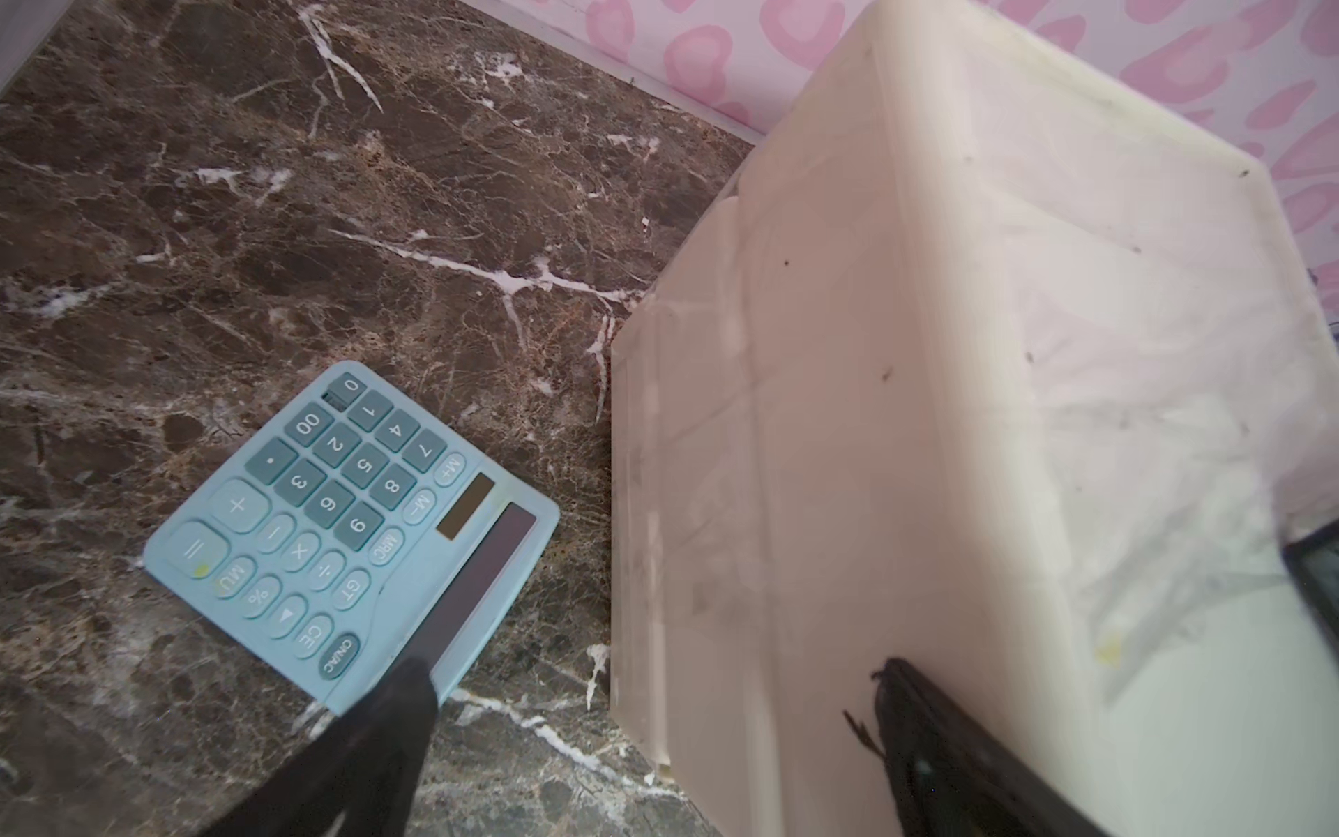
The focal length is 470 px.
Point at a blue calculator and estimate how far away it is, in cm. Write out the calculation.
Pixel: (356, 547)
Edge pixels: (236, 453), (487, 639)
Span in the image = sqrt((487 - 236)^2 + (639 - 453)^2) = 312 px
True span ≈ 13.5 cm
Distance = focal length * true span / span in the image = 470 * 13.5 / 312 = 20.3 cm
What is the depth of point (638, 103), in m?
0.373
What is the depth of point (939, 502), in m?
0.081
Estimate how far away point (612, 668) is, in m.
0.250
